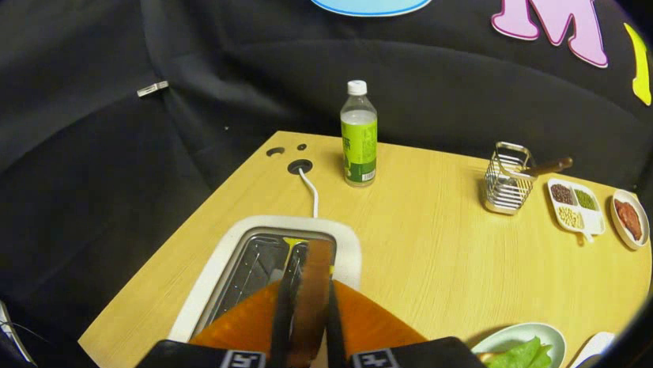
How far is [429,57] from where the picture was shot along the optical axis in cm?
44.3

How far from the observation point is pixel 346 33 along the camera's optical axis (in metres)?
0.46

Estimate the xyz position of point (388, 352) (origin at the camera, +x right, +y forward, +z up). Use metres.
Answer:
(0.022, 0.067, -0.065)

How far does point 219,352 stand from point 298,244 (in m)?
0.13

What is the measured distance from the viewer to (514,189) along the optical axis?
365 millimetres

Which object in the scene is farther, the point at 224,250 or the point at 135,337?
the point at 135,337

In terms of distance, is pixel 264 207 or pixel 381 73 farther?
pixel 381 73

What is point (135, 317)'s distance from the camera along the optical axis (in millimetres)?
263

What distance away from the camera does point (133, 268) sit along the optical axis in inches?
23.62

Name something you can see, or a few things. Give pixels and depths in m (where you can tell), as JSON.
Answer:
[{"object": "green-labelled bottle", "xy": [360, 135], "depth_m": 0.414}, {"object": "wooden table", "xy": [430, 259], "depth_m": 0.338}, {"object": "white toaster", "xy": [209, 289], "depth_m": 0.154}, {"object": "pale round plate", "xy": [544, 336]}, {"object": "white tray", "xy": [592, 349]}, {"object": "wire basket", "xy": [507, 185]}]

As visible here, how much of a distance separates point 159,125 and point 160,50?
0.26m

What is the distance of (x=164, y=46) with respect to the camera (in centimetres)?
51.3

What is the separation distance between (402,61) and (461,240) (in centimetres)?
41.3

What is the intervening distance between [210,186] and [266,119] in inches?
13.92

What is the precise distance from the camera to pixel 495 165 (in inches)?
15.20

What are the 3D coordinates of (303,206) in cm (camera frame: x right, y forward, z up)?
(-3.9, 45.5, -4.6)

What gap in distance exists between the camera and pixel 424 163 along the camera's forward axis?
20.64 inches

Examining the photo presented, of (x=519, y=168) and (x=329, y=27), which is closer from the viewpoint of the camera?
(x=519, y=168)
